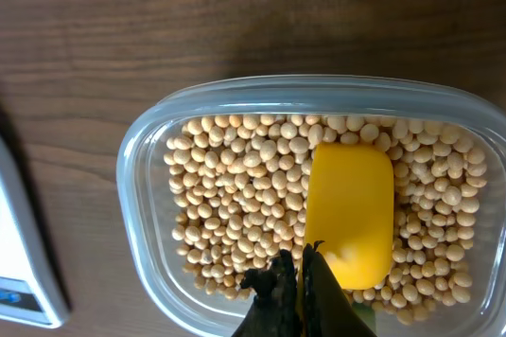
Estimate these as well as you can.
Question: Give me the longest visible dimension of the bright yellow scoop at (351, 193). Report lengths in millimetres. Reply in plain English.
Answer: A ruler laid along the bright yellow scoop at (351, 193) would read about 56 mm.

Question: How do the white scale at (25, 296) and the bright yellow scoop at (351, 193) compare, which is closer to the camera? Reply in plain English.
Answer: In this photo, of the white scale at (25, 296) and the bright yellow scoop at (351, 193), the one closer to the camera is the bright yellow scoop.

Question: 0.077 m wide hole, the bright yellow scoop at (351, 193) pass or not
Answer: yes

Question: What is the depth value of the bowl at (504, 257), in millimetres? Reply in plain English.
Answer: The depth of the bowl at (504, 257) is 113 mm.

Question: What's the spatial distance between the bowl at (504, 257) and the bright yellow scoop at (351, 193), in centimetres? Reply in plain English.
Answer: The real-world distance between the bowl at (504, 257) and the bright yellow scoop at (351, 193) is approximately 6.1 cm.

